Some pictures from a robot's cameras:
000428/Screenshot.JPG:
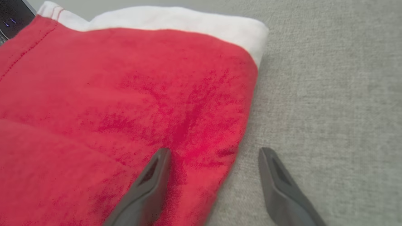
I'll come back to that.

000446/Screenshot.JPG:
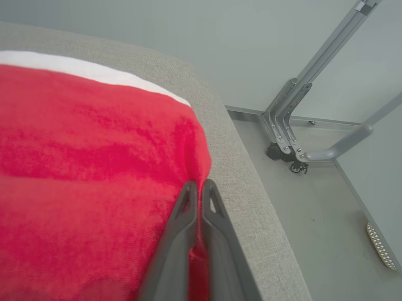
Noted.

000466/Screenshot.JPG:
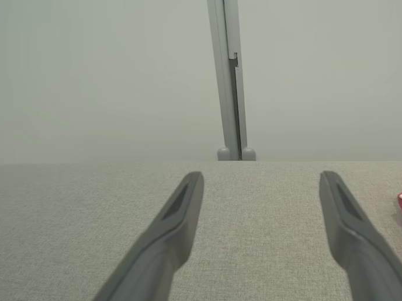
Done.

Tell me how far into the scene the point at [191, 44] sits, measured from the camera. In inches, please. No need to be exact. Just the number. 29
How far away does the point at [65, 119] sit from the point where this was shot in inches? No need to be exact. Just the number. 37
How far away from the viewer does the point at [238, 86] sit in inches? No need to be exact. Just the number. 30
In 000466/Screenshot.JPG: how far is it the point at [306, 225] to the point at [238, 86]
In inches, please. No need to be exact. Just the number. 20
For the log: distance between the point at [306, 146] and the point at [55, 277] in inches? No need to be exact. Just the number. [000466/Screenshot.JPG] 25
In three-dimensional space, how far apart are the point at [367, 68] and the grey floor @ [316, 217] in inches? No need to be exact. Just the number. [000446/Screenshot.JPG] 21
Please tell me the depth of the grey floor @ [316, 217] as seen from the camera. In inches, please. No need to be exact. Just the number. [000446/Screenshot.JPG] 26
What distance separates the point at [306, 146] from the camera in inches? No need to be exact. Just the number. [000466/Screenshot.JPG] 30
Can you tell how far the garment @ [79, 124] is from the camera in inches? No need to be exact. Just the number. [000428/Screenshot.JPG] 4
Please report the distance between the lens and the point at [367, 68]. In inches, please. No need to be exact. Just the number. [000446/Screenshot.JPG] 29
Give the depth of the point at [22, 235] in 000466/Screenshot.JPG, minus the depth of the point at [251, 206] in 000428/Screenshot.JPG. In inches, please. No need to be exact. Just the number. 12
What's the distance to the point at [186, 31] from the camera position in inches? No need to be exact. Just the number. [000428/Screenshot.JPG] 5
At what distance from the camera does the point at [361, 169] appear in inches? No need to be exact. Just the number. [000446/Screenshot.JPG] 26
